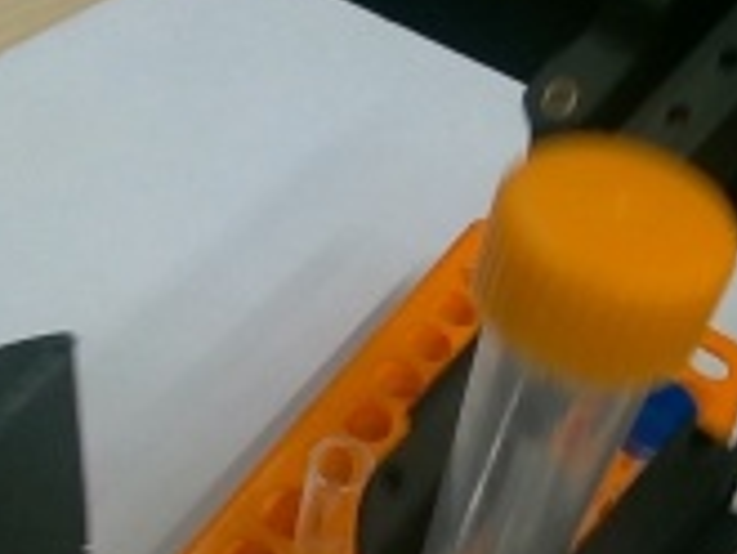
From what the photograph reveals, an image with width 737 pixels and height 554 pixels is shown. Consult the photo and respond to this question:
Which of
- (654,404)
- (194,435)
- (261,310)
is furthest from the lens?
(261,310)

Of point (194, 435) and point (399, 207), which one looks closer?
point (194, 435)

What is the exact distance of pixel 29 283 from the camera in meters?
0.388

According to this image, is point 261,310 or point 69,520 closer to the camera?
point 69,520

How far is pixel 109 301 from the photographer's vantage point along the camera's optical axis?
39.1cm

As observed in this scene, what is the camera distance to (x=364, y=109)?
528mm

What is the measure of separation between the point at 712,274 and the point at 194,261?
0.357m

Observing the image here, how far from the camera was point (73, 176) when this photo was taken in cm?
44.1

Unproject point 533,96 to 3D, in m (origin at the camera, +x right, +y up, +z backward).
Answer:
(0.023, 0.025, -0.137)

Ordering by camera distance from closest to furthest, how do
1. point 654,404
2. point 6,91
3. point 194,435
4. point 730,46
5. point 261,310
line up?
1. point 730,46
2. point 654,404
3. point 194,435
4. point 261,310
5. point 6,91

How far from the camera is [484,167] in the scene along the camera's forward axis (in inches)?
20.24

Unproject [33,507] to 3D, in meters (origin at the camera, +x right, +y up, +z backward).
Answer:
(-0.031, -0.021, -0.087)

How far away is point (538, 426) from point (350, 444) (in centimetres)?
13.8

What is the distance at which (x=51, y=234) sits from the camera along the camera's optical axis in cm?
41.2

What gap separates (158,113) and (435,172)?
14.3 centimetres

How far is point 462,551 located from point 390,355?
23.0 centimetres

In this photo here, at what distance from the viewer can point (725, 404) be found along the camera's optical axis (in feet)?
1.170

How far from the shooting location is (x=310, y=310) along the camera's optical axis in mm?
411

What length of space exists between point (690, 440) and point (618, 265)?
44 millimetres

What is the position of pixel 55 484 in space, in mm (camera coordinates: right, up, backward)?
(-30, -20, -92)

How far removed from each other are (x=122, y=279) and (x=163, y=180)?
0.220ft

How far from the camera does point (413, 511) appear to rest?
0.392 feet

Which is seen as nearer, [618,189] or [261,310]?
[618,189]
